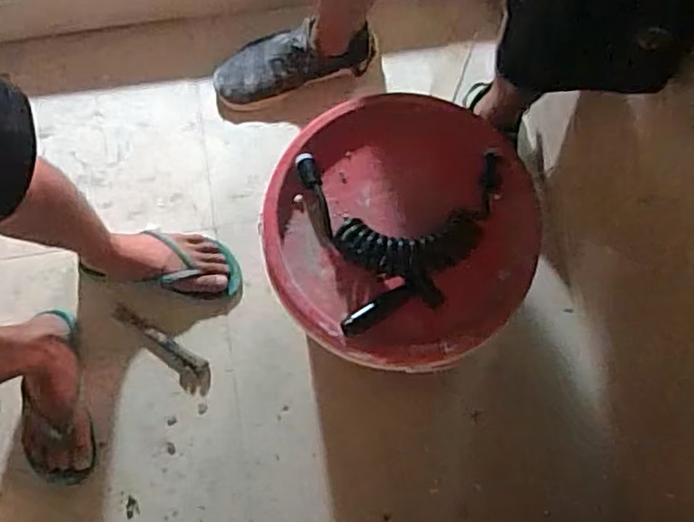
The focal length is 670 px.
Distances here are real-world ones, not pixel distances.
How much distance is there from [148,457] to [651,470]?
736mm

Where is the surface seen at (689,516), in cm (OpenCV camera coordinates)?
(46.5, 34.7, 90.8)

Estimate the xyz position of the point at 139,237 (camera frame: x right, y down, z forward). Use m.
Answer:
(-0.325, -0.037, 1.048)

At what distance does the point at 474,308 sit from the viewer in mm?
703

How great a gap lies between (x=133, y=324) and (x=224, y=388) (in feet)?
0.575

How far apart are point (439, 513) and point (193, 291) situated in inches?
19.85

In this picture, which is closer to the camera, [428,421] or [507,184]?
[507,184]

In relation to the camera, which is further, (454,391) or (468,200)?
(454,391)

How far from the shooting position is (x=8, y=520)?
3.134 ft

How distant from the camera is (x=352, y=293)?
720 mm

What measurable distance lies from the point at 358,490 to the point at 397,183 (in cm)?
49.7

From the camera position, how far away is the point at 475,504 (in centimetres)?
98.7

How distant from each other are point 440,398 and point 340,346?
409mm

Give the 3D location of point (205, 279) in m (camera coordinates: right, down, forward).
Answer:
(-0.222, 0.029, 1.045)

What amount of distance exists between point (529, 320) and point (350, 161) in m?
0.483

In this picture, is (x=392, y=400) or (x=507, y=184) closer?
(x=507, y=184)

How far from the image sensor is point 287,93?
1.134 meters

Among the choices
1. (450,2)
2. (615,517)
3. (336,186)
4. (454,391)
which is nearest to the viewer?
(336,186)

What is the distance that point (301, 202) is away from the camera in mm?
739

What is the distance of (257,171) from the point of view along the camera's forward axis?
1.133 meters

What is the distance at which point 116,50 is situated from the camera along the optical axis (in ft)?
3.892

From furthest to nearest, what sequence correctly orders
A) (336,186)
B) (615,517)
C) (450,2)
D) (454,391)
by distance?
(450,2)
(454,391)
(615,517)
(336,186)

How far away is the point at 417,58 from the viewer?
3.886 ft
